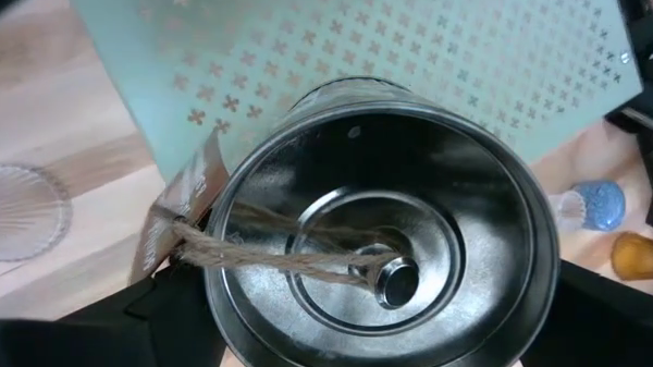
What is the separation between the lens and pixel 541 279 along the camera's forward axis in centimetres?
7.6

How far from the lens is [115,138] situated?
276 mm

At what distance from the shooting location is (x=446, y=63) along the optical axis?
20.4cm

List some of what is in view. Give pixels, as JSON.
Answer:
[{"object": "tag", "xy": [179, 208]}]

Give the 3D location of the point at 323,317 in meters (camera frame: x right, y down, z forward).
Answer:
(-0.001, 0.032, 0.084)

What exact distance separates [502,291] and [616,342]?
0.026 meters

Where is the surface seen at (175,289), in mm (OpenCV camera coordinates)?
(-29, 21, 69)

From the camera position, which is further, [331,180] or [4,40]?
[4,40]

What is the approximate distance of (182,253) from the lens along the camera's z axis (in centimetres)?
7.7

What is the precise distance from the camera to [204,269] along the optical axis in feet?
0.250

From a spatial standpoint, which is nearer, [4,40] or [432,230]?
[432,230]

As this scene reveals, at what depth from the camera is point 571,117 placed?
23.6 cm

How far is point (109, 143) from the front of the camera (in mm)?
275

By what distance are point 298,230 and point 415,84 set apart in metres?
0.144

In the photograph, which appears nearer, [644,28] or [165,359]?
[165,359]

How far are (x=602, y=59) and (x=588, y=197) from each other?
0.248 meters

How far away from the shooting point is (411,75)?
196 mm

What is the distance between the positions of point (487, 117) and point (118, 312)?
211 millimetres
